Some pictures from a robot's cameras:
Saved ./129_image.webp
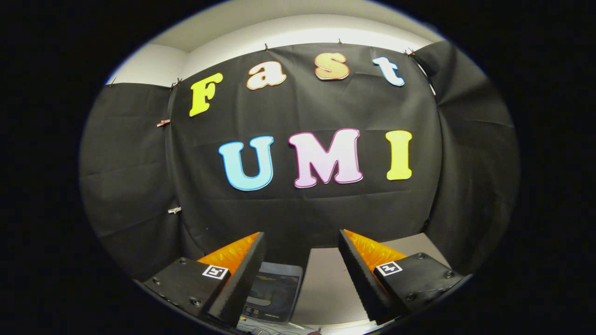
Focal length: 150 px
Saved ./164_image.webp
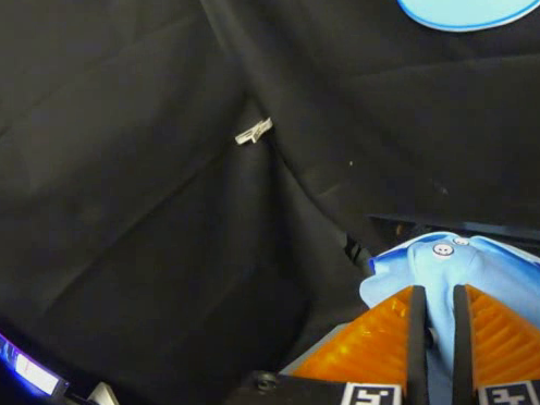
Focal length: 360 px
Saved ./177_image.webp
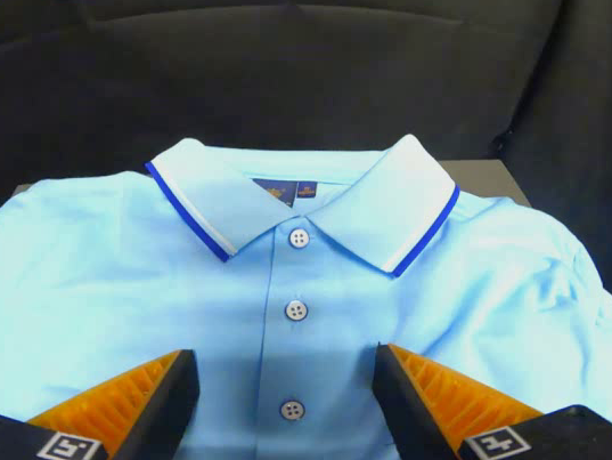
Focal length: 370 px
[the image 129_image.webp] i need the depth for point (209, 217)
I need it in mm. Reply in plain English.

Its depth is about 870mm.

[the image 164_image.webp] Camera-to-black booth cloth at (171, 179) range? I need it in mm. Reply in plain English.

Looks like 890mm.

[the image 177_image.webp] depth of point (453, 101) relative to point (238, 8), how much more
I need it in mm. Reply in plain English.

194mm farther.

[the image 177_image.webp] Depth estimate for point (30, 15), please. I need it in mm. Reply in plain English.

Its depth is about 381mm.

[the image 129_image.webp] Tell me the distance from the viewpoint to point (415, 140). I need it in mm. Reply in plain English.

Looks like 695mm.

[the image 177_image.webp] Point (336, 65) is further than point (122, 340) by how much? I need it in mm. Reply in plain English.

430mm.

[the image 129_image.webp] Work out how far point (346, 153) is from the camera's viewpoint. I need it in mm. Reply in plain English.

Roughly 751mm.

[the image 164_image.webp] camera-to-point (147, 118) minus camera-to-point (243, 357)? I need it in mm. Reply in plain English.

Depth difference is -241mm.

